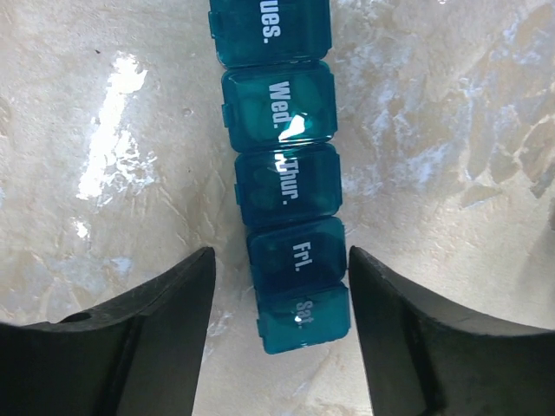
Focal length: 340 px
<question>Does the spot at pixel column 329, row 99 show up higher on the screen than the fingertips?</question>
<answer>yes</answer>
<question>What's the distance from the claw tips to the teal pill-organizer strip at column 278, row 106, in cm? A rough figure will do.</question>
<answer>6</answer>
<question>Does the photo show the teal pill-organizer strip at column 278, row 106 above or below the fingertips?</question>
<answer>above</answer>
